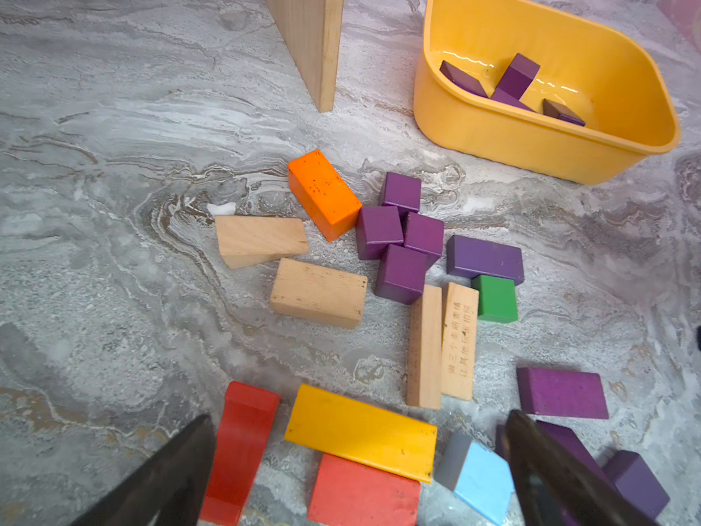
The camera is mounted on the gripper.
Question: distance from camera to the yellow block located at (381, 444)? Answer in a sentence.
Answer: The camera is 17.8 cm from the yellow block located at (381, 444).

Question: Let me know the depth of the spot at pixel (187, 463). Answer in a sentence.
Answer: It's about 8.3 cm away.

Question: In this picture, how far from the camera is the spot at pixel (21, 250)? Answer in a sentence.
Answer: The depth is 20.5 cm.

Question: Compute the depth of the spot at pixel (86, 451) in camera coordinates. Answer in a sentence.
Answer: The spot at pixel (86, 451) sits about 17.2 cm away.

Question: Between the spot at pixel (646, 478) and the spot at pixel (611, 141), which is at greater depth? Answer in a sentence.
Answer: It's the spot at pixel (611, 141).

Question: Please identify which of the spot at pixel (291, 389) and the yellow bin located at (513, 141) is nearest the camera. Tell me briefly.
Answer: The spot at pixel (291, 389), I think.

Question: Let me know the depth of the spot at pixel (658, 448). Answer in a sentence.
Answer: That's 21.5 cm.

